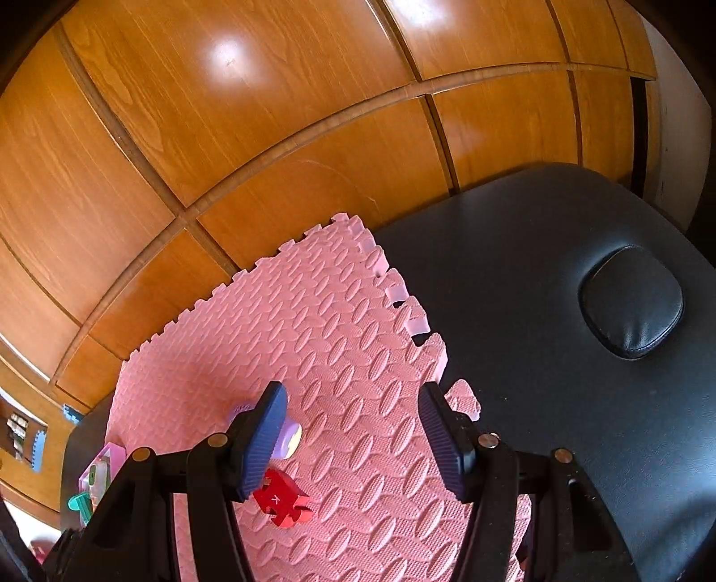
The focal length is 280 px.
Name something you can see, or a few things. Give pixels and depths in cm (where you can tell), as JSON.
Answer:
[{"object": "red block", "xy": [282, 497], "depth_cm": 16.0}, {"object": "black padded table", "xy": [536, 314], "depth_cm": 19.6}, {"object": "mat", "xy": [340, 340], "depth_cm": 25.1}, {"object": "round cushion insert", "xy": [630, 302]}, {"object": "tray", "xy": [100, 470]}]

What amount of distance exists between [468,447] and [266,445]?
0.068 m

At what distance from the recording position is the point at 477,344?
0.197 metres

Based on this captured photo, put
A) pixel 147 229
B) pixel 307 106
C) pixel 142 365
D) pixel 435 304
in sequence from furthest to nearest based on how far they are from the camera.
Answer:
pixel 142 365 > pixel 147 229 > pixel 307 106 > pixel 435 304

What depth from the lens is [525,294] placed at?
21.1 centimetres

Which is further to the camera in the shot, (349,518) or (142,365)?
(142,365)

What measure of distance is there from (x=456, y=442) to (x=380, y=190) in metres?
0.389

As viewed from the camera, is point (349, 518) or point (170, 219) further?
point (170, 219)

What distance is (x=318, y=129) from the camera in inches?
12.14

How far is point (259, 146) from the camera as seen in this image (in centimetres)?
30.4

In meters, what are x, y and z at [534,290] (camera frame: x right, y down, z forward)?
(0.166, -0.021, 0.211)

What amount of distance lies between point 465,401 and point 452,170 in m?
0.374

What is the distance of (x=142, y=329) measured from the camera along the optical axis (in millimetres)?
436

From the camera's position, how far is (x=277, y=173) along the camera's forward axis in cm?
33.7

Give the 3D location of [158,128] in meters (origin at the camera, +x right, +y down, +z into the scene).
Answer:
(-0.258, -0.246, 0.235)

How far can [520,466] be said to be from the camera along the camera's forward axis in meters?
0.065

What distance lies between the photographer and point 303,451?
0.644ft

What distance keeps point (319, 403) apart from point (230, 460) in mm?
154
